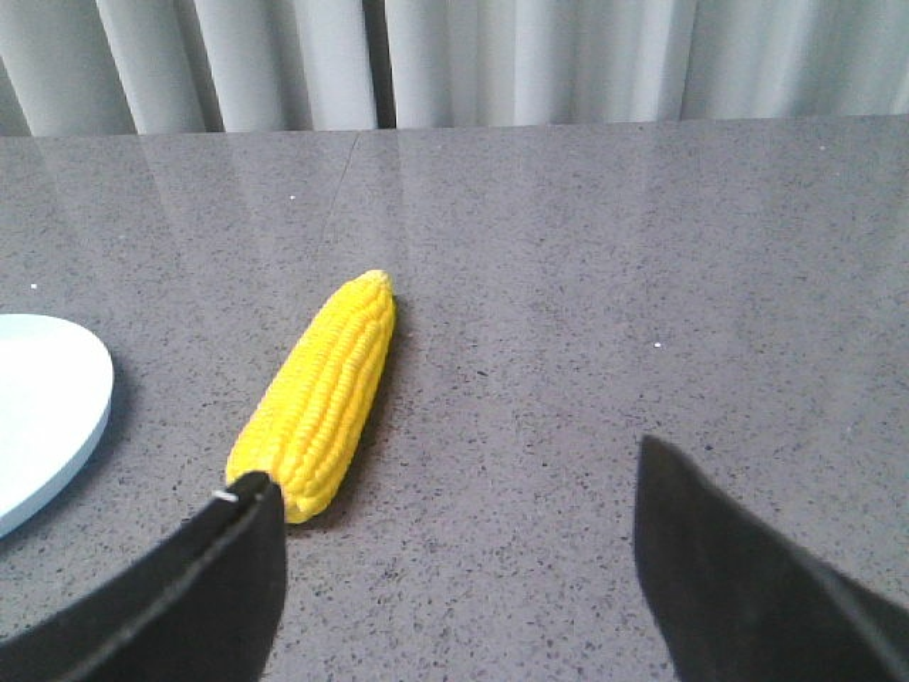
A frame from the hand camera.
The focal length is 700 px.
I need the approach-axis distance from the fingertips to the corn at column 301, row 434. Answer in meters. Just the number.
0.172
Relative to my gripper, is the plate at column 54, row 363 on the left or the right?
left
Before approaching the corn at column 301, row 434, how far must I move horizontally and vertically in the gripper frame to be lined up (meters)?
0.069 to the left, 0.082 down
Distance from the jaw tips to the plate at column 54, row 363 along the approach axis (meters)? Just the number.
0.278
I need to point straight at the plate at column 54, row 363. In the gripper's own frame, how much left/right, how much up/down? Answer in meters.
0.236 to the left, 0.095 down
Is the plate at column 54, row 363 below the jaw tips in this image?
no
